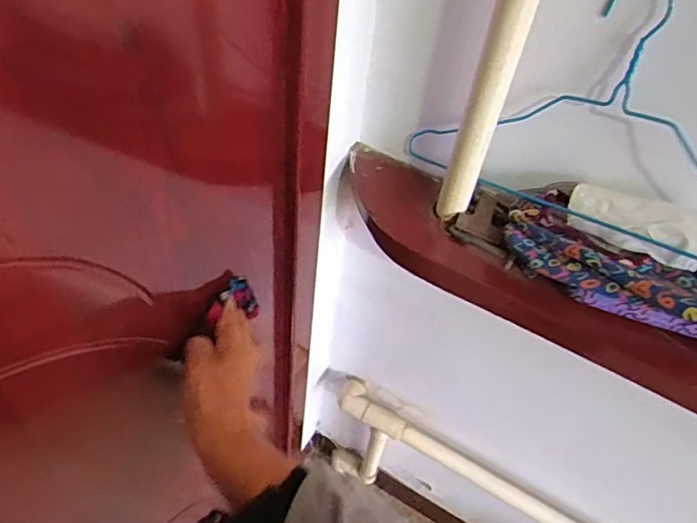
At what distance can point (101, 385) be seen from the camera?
49.56 inches

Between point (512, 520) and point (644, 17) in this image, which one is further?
point (512, 520)

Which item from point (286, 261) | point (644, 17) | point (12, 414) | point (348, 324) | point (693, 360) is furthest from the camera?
point (12, 414)

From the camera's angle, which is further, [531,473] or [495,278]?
[531,473]

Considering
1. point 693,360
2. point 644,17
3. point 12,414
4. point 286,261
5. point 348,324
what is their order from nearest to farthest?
point 644,17
point 693,360
point 286,261
point 348,324
point 12,414

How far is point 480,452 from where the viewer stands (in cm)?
105.7

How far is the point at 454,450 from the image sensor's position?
1.074 meters

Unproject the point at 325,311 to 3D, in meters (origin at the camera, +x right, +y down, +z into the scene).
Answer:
(-0.043, 0.089, 1.009)

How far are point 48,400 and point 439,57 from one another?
1106 millimetres

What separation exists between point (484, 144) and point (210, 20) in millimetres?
322

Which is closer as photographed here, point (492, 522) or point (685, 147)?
point (685, 147)

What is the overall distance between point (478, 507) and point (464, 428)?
324 mm

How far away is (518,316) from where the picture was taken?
0.615 m

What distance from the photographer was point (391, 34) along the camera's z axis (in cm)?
57.4

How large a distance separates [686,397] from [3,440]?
4.007 feet

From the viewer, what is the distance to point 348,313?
0.969 metres

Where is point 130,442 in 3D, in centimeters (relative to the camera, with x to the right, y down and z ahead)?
(-49.7, 41.3, 127.7)

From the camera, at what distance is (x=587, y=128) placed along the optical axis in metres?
0.574

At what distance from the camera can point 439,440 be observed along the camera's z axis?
1092 millimetres

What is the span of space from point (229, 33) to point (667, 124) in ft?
1.427

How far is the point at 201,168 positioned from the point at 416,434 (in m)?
0.633

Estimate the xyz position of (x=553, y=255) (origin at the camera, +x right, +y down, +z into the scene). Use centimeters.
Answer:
(20.0, -0.6, 56.7)

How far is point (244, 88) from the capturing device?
0.643 meters
